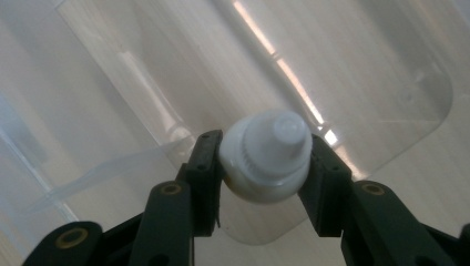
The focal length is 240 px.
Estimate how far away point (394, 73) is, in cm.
15.3
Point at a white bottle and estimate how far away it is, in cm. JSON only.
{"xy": [265, 150], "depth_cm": 7.3}
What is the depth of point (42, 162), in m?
0.171
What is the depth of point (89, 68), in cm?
16.4
